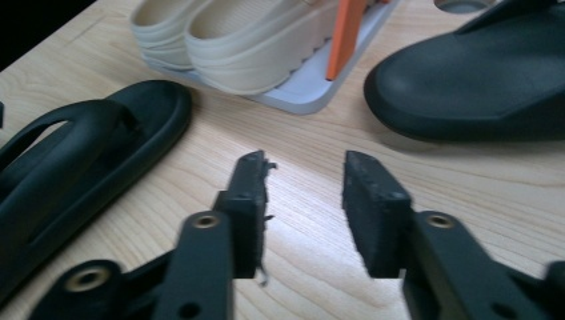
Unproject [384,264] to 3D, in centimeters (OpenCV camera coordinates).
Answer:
(2.8, 2.9, 7.8)

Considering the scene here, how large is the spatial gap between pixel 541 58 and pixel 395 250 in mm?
178

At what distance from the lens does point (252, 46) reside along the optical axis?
207mm

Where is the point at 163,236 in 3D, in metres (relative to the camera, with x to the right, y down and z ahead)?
(-0.083, 0.054, 0.203)

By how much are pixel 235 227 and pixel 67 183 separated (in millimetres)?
177

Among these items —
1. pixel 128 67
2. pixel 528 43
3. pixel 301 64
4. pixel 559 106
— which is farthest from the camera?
pixel 128 67

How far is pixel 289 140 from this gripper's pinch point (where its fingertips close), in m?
0.111

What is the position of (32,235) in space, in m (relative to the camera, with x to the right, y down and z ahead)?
(-0.172, 0.052, 0.198)

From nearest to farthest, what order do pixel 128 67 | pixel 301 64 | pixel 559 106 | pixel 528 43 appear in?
pixel 559 106 < pixel 528 43 < pixel 301 64 < pixel 128 67

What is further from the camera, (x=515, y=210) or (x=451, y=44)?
(x=451, y=44)

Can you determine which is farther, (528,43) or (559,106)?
(528,43)

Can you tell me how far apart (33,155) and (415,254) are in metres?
0.274

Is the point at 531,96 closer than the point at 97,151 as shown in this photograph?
Yes

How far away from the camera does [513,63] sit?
17.5cm

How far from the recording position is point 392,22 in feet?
0.876

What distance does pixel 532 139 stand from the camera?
16.1cm

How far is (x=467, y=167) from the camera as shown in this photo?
0.175m

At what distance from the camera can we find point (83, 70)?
1.224ft

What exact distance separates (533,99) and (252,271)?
0.170 meters

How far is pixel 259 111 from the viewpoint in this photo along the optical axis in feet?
0.810

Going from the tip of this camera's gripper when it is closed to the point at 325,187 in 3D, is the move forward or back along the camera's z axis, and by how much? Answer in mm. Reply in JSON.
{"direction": "forward", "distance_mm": 79}

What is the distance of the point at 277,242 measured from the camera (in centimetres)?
17.9

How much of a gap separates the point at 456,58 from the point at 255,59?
137 millimetres

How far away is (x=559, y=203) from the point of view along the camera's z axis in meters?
0.152

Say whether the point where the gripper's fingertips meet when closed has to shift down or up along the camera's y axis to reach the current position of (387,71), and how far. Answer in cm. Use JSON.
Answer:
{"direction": "up", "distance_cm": 6.7}

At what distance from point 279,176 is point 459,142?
0.388 feet

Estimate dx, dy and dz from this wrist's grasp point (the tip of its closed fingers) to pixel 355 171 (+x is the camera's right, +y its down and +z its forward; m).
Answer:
(0.014, -0.003, -0.021)
